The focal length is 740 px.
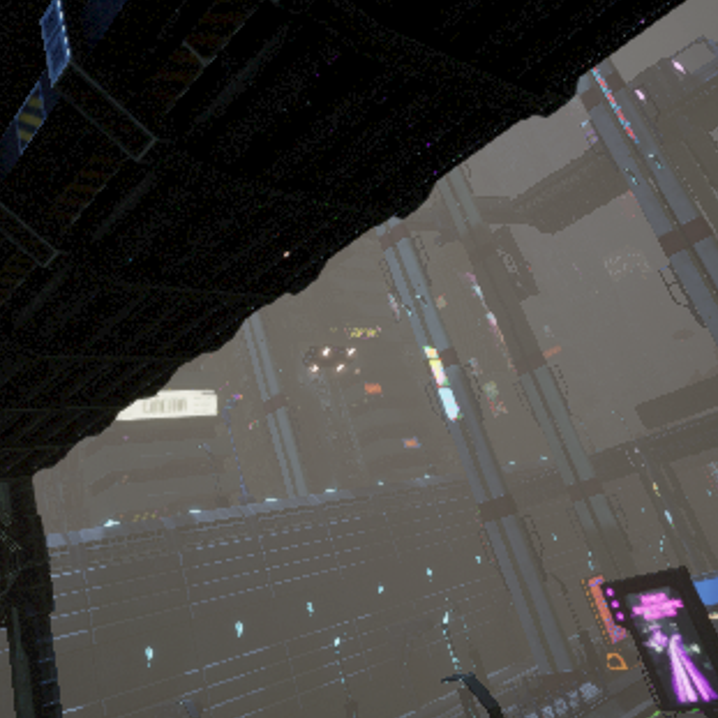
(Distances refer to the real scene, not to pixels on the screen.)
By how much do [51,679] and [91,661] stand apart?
1210 inches

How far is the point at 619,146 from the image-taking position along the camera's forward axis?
131 feet

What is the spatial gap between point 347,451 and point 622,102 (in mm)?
42203

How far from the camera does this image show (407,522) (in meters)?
57.5

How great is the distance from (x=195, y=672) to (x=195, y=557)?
231 inches

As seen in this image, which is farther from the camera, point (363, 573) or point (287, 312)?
point (287, 312)

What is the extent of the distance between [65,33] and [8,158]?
1.18 metres

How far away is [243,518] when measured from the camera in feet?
155

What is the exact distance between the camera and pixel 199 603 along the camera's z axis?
4232cm

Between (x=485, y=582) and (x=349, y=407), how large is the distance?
22905 millimetres

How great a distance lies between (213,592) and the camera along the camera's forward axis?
43.3m

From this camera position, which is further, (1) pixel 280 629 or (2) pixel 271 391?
(2) pixel 271 391

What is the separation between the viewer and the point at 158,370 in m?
7.50

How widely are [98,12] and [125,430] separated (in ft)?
183

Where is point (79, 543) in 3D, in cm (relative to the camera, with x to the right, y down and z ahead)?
(-1511, 977, 3905)

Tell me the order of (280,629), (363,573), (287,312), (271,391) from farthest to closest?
(287,312), (271,391), (363,573), (280,629)

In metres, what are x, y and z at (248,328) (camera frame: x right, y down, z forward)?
(-9.32, -2.59, 59.57)

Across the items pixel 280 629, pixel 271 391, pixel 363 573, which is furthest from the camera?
pixel 271 391

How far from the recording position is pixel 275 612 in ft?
151

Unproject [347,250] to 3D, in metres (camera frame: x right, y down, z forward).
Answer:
(-1.59, -11.24, 74.89)

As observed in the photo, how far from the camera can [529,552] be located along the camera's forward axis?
1732 inches

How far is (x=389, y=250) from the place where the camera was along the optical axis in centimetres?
4997
